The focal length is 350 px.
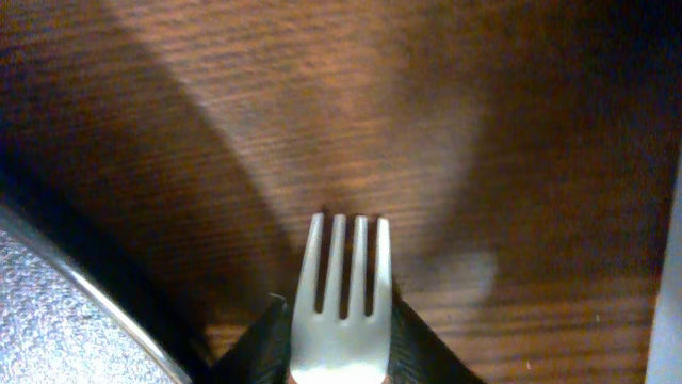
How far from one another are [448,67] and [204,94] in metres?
0.051

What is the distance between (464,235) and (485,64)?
4.0cm

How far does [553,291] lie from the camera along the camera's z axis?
90 mm

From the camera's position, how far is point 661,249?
84 mm

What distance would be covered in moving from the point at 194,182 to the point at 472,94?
65 millimetres

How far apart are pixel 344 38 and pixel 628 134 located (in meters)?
0.064

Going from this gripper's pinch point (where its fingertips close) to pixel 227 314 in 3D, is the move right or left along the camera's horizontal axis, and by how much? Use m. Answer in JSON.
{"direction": "left", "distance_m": 0.031}

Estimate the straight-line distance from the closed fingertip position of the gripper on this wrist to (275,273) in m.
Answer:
0.021

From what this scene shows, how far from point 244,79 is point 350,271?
51 mm

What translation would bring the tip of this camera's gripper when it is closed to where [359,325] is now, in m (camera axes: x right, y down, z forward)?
(0.005, -0.003, -0.013)

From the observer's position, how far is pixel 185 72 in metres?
0.072

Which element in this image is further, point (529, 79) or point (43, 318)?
point (43, 318)

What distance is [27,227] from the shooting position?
0.227 feet

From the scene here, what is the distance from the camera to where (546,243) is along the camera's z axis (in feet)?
0.279

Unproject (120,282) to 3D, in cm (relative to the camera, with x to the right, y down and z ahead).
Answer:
(-5.1, 2.1, 8.1)

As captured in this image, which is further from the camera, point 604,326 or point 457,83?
point 604,326

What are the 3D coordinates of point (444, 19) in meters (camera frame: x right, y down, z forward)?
(0.021, -0.033, 0.067)

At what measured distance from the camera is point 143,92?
0.242 feet

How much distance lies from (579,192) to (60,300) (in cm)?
13.3

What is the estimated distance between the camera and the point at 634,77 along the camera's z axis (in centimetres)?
6.9

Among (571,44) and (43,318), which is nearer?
(571,44)

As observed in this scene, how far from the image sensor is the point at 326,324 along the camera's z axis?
81 mm

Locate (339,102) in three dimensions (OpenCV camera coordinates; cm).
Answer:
(0.0, -1.9, 7.4)

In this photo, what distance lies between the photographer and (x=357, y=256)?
8.4 cm
